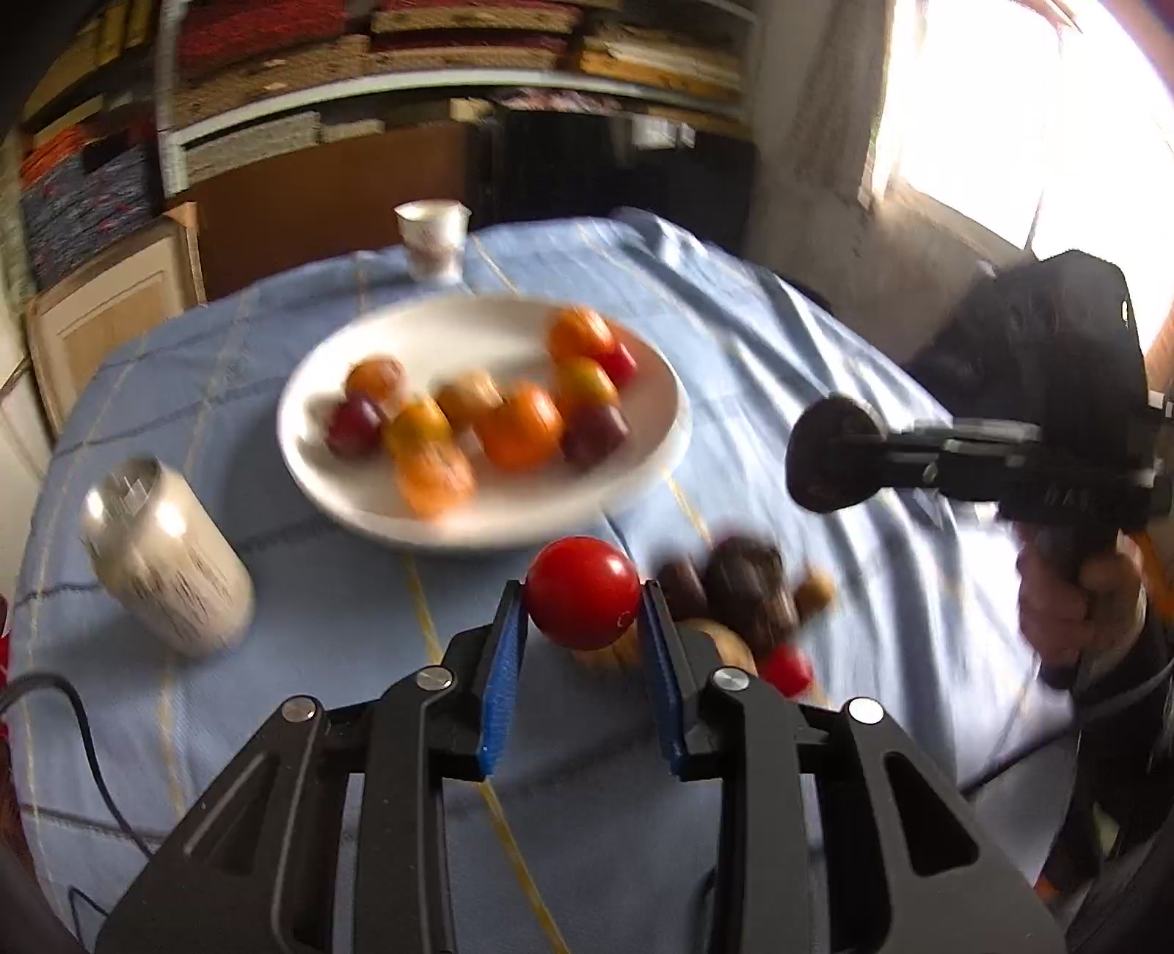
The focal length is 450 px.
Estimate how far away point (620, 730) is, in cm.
17.1
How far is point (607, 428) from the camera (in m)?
0.239
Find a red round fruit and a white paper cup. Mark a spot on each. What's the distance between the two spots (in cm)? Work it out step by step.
Red round fruit: pixel (582, 591), depth ≈ 10.8 cm
White paper cup: pixel (434, 239), depth ≈ 40.3 cm
Gap across the image ≈ 31.9 cm
Depth gap = 40.3 - 10.8 = 29.5 cm
Straight-line distance = √(gap across the image² + depth gap²) = √(31.9² + 29.5²) = 43.4 cm
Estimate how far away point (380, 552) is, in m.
0.218
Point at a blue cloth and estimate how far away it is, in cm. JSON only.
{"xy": [771, 344], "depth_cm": 39.9}
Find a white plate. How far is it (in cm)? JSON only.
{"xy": [352, 483], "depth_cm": 23.1}
